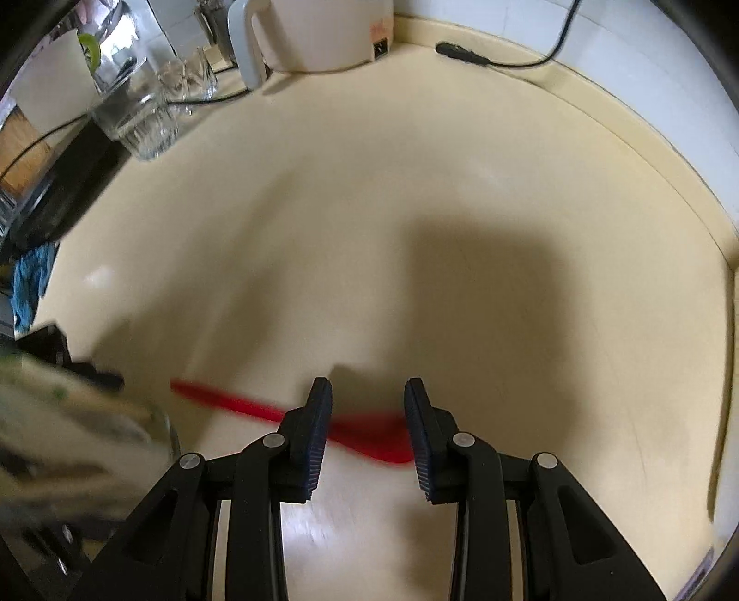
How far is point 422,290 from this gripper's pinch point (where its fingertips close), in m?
0.056

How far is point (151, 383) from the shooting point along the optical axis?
13.2 cm

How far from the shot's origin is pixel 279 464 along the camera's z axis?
7.1 cm

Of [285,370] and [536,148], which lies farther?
[536,148]

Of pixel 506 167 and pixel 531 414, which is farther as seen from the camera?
pixel 506 167

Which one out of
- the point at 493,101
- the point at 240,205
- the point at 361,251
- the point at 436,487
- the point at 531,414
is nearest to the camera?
the point at 436,487

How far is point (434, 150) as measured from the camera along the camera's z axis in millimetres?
168

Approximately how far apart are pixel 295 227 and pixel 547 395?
160mm

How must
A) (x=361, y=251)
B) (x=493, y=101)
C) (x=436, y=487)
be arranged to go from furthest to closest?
(x=493, y=101) → (x=361, y=251) → (x=436, y=487)

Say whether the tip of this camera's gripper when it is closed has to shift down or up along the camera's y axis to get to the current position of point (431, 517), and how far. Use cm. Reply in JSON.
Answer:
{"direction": "down", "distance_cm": 5.3}

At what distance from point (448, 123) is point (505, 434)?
21.4cm

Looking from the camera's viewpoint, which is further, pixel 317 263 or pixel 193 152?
pixel 193 152

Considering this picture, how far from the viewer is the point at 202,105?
0.233 meters

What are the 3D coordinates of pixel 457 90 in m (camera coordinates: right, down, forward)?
(0.088, -0.212, 0.198)

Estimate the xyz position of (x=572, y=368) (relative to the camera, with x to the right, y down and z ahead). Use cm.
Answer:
(10.5, 2.7, 11.4)

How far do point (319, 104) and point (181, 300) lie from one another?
0.200 m

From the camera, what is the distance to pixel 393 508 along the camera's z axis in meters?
0.103

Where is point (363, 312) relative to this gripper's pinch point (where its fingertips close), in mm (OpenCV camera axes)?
(-1, -38, 5)

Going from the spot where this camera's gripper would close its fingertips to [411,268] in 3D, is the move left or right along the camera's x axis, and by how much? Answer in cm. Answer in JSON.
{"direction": "right", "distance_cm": 2.2}

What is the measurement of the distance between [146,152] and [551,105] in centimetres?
44.6

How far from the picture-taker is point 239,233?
15.9 centimetres

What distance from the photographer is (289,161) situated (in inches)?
6.96

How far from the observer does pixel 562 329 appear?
0.398 feet

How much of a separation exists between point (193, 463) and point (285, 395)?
0.063 meters

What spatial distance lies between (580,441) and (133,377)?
25.8 centimetres

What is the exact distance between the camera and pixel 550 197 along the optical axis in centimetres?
14.8

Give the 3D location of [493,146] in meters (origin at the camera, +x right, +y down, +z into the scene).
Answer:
(0.095, -0.123, 0.167)
